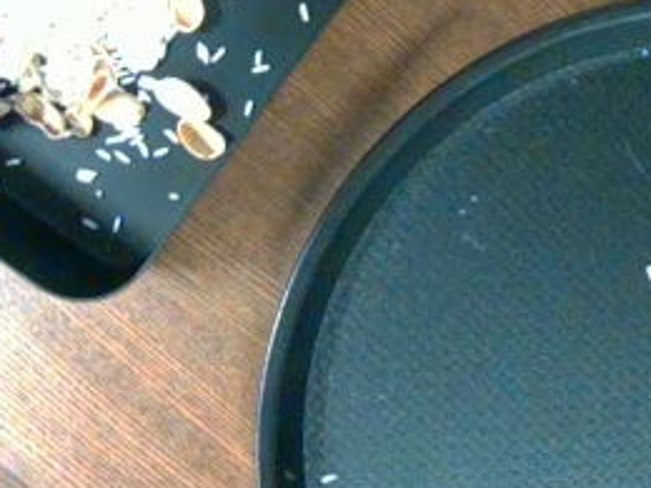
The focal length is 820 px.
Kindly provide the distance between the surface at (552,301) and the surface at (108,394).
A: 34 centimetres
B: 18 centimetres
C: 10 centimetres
B: 18 centimetres
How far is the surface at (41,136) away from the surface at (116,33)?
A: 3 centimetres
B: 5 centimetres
B: 5 centimetres
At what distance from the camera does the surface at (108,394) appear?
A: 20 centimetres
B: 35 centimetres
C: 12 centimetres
B: 35 centimetres
